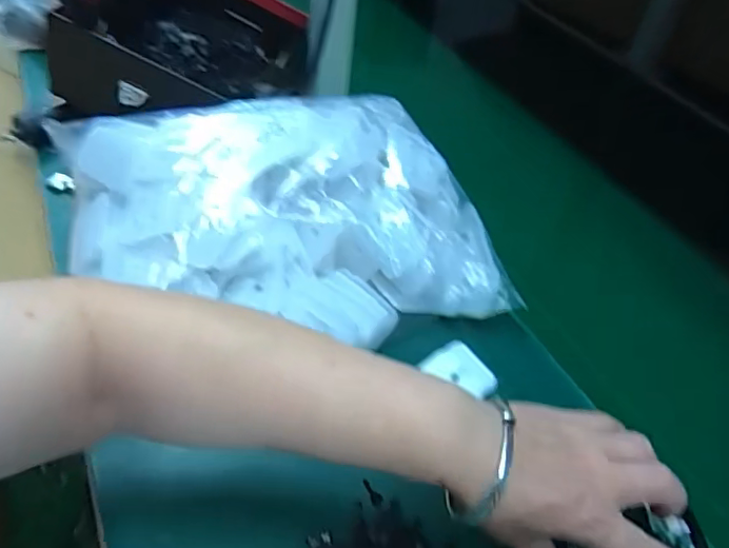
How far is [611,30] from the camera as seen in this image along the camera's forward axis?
97.2cm

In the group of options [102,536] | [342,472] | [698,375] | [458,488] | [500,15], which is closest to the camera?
[458,488]

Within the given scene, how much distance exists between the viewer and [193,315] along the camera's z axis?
0.288 meters

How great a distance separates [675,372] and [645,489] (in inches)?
9.37

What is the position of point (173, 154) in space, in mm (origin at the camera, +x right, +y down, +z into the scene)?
(-152, -95, 470)

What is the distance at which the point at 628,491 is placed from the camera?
0.305 m

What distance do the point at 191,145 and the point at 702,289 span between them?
0.481 meters

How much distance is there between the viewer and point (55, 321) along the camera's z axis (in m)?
0.257

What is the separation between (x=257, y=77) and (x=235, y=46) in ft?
0.154

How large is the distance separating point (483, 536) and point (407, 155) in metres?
0.301

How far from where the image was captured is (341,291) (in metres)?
0.483

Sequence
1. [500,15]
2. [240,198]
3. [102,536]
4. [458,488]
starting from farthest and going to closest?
[500,15]
[240,198]
[102,536]
[458,488]

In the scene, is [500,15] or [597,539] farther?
[500,15]

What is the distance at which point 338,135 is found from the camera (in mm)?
495

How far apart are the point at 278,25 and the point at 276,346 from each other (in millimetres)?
550

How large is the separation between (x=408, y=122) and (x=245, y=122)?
145 millimetres

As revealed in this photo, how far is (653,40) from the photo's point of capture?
90.6 cm

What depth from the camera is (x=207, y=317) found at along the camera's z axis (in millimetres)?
290

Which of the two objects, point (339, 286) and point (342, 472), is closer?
point (342, 472)

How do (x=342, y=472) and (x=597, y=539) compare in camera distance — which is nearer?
(x=597, y=539)

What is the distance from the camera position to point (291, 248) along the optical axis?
1.582ft

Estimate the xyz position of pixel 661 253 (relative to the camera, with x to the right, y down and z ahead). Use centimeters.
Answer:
(29.6, -2.0, 58.9)

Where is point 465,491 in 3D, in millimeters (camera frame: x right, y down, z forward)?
(50, 107, 291)
